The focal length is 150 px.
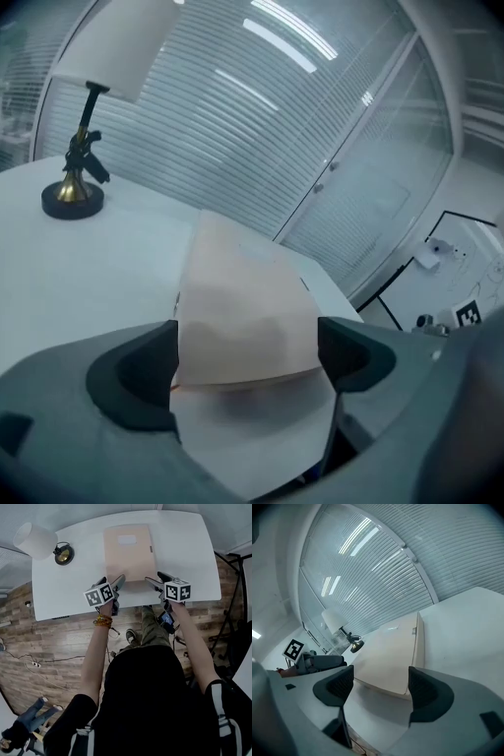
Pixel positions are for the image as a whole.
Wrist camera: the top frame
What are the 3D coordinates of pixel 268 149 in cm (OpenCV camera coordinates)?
(5.7, -33.5, 43.0)

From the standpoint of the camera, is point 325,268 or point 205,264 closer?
point 205,264

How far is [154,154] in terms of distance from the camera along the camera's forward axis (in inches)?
14.04

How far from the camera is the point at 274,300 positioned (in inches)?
8.13

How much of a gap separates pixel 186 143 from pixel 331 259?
88.2 cm

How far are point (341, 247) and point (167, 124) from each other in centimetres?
95.0

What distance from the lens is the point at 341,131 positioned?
1.364 ft

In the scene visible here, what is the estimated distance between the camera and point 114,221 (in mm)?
229

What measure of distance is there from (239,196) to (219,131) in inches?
8.74

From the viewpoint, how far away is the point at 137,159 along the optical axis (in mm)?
349

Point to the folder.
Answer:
[245, 314]

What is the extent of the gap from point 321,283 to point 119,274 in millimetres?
618

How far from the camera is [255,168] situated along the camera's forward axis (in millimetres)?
459

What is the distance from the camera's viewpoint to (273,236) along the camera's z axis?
628mm

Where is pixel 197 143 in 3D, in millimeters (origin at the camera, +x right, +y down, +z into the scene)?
(-162, -325, 374)

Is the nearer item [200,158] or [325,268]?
[200,158]

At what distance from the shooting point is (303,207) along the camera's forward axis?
1.823 ft

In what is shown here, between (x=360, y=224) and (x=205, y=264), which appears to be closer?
(x=205, y=264)
